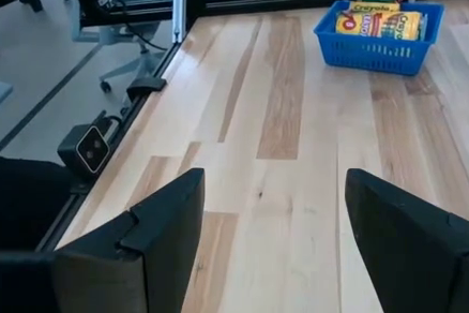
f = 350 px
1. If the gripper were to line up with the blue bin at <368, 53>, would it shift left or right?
right
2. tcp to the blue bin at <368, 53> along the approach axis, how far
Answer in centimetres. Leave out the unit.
37.8
